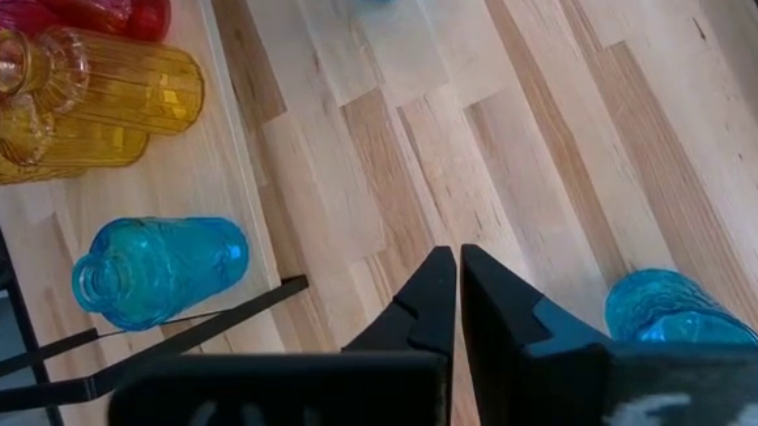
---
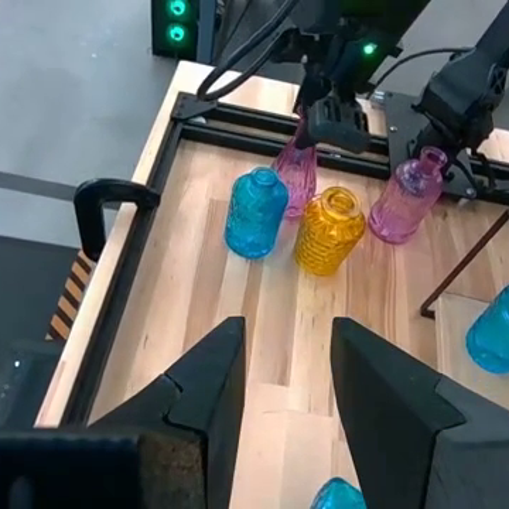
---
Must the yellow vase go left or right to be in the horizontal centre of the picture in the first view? right
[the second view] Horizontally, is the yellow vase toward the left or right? right
